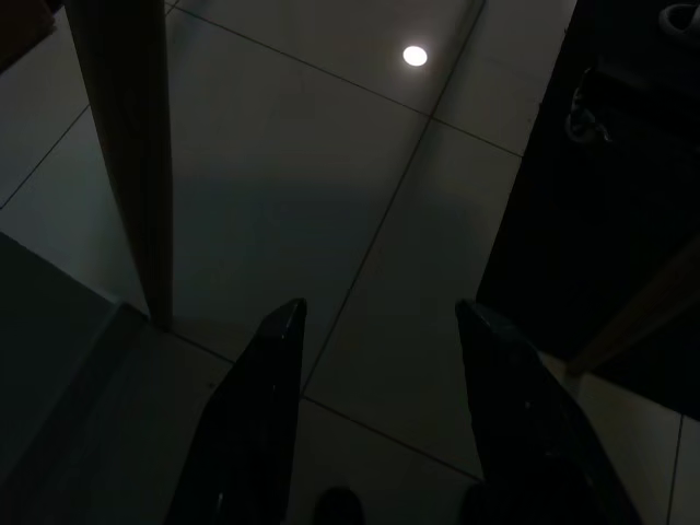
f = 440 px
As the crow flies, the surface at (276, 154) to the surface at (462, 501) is twenty-seven inches.
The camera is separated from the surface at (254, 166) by thirty-three inches.
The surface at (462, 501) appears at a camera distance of twenty-seven inches.
